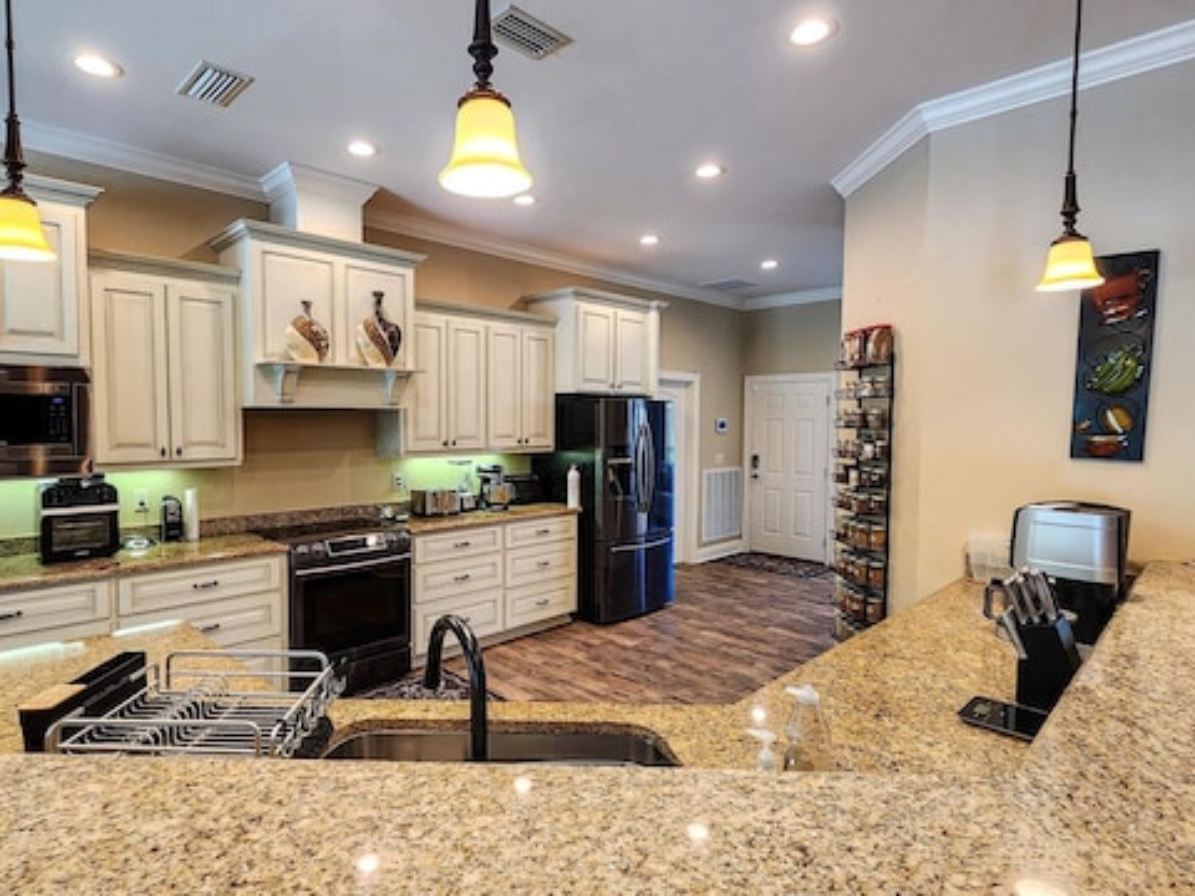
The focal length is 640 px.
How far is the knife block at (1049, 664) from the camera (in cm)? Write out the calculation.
Opposite edges: (1048, 623), (1048, 712)
Real span: about 18.8 cm
Span in pixels = 712 - 623 = 89 px
Distance = focal length * real span / span in pixels = 640 * 18.8 / 89 = 135.2 cm
